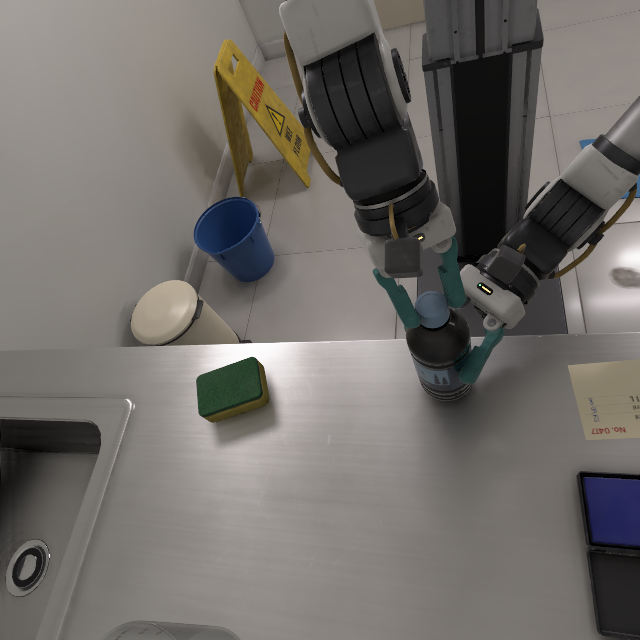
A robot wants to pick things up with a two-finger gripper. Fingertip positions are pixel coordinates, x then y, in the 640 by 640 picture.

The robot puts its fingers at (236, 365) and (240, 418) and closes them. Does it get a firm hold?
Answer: Yes

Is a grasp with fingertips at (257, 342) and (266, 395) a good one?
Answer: No

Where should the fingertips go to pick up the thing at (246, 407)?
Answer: [[246, 416], [262, 360]]

